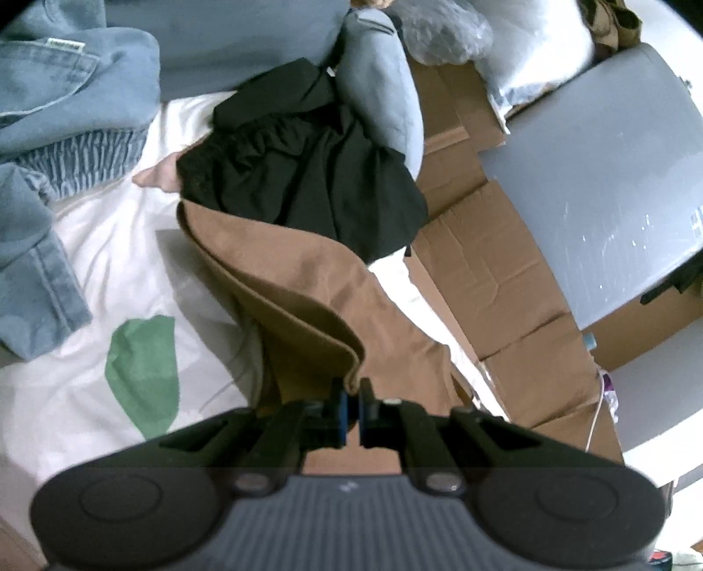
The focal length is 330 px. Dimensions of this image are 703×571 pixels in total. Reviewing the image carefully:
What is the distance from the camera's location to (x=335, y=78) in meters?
0.318

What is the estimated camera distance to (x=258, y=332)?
0.690 feet

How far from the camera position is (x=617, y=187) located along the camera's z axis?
0.439 m

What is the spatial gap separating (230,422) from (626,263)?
2.358ft

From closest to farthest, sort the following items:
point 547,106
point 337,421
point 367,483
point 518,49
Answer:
point 367,483 < point 337,421 < point 518,49 < point 547,106

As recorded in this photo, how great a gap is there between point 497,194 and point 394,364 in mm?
392

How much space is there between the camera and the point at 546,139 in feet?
1.574

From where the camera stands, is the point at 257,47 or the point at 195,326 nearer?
the point at 195,326

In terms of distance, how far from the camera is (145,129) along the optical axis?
164 mm

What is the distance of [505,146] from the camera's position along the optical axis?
1.710 feet

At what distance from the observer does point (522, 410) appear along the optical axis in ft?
1.994

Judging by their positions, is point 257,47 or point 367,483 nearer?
point 367,483

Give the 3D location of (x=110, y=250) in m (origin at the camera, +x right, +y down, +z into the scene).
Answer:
(-0.156, -0.037, 0.168)

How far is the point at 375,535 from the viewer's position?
0.139ft

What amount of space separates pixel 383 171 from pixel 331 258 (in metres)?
0.119

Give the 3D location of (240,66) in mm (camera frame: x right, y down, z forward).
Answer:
(-108, -236, 244)

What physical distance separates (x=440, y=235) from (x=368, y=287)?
339mm

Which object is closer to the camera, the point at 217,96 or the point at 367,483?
the point at 367,483

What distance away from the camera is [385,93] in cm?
30.5

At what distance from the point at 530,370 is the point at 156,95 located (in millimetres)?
711

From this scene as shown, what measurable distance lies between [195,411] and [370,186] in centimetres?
25.8

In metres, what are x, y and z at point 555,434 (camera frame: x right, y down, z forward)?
(0.450, 0.282, 0.573)

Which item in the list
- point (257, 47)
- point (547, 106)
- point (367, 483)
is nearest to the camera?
point (367, 483)
